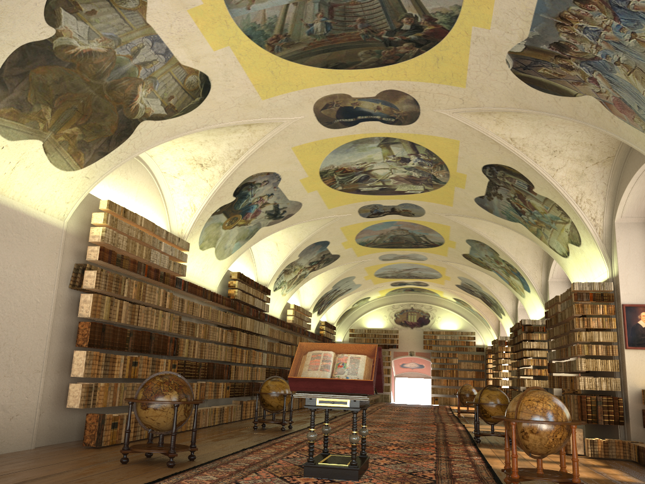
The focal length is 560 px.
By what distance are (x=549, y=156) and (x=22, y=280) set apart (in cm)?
1115

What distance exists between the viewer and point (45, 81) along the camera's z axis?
8.81m

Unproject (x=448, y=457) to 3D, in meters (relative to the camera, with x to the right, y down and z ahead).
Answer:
(2.45, 3.97, 10.84)

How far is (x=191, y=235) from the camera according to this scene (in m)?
15.4

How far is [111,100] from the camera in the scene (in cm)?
1000

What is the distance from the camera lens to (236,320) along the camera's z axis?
60.9 feet

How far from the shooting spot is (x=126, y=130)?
1083 cm

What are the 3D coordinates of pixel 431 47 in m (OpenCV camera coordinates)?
(1.97, -3.73, 10.13)

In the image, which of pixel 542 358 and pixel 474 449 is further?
pixel 542 358

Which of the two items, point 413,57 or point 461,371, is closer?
point 413,57

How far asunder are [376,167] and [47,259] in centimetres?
933

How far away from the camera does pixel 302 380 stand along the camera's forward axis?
814 centimetres

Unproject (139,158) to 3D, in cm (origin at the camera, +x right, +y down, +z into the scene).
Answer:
(-450, -233, 1374)

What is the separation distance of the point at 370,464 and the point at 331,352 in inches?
93.9

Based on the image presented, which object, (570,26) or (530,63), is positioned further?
(530,63)

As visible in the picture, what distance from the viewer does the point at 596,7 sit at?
24.9 ft

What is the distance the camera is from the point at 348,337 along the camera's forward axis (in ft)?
129

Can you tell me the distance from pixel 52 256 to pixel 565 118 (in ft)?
32.5

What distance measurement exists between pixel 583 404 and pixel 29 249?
1165 cm

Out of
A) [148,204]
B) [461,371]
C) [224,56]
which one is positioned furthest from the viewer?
[461,371]

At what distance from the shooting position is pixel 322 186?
1736cm

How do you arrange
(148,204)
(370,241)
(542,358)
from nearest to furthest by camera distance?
(148,204)
(542,358)
(370,241)

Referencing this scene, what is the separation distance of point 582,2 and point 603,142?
16.8 feet
